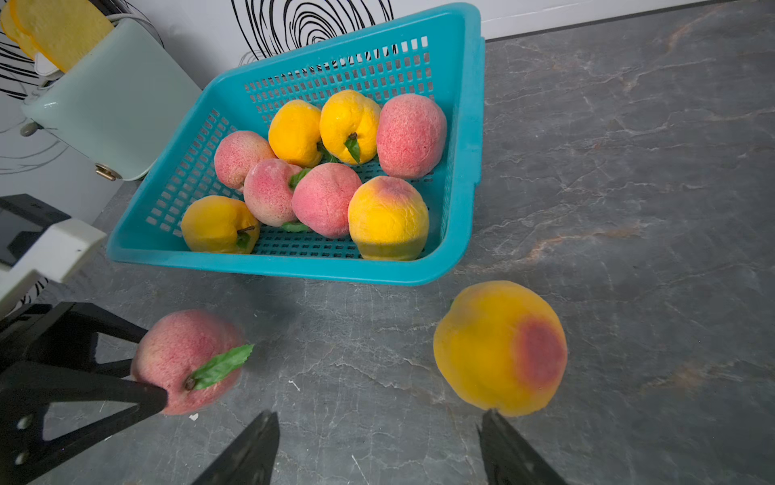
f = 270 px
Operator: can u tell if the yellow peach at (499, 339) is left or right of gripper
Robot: right
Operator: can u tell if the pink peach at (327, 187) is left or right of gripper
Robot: left
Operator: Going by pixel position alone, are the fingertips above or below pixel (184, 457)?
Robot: above
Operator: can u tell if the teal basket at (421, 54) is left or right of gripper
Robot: right
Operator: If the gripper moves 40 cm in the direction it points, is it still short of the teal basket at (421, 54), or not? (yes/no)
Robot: no
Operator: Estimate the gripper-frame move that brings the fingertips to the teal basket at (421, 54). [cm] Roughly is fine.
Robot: 4 cm to the right, then 13 cm up, then 28 cm forward
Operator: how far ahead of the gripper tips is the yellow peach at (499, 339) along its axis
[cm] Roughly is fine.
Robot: about 5 cm
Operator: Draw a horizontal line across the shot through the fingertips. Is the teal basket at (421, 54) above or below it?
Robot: above
